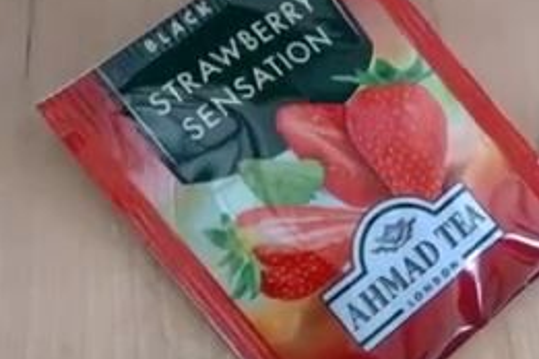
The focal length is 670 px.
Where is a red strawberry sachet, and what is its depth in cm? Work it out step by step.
Position in the image: (347, 205)
Edges: (184, 7), (460, 341)
Apparent span = √((460 − 184)² + (341 − 7)²) = 433 px
Actual span ≈ 7.3 cm
Distance = focal length × actual span ÷ apparent span = 670 × 7.3 ÷ 433 = 11.3 cm
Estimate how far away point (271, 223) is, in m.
0.108
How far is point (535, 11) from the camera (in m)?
0.142
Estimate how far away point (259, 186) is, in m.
0.109
